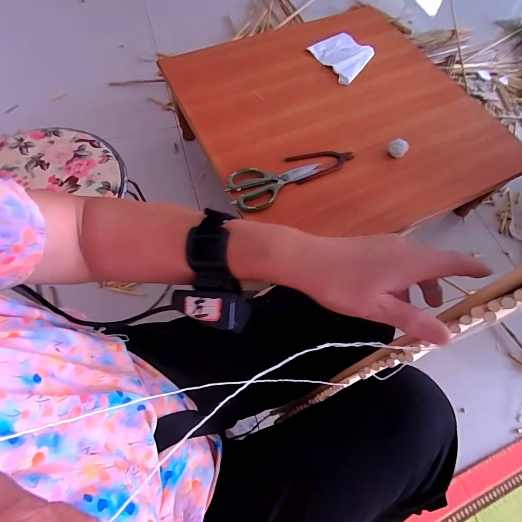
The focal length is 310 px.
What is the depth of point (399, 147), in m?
0.654
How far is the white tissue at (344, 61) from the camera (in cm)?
81.2
